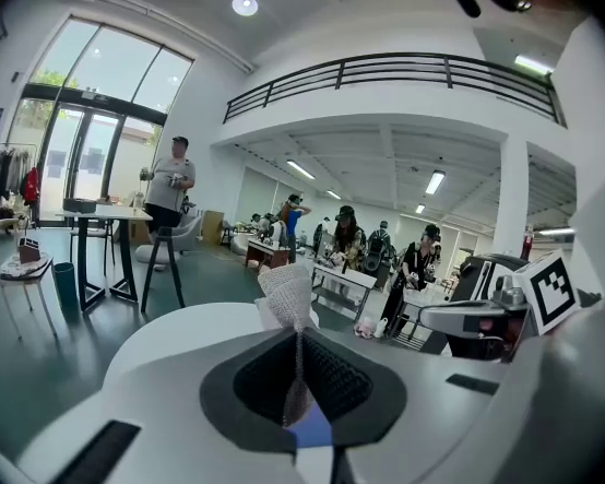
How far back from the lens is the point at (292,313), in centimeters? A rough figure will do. It's roughly 11 cm from the lens.
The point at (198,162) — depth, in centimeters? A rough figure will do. The point at (198,162) sits about 311 cm away.
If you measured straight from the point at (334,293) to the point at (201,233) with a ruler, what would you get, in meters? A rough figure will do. I get 3.25 m.
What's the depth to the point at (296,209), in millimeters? Roughly 2573 mm from the viewpoint.
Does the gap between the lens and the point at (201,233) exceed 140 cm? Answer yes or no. Yes
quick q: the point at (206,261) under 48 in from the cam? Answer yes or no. No
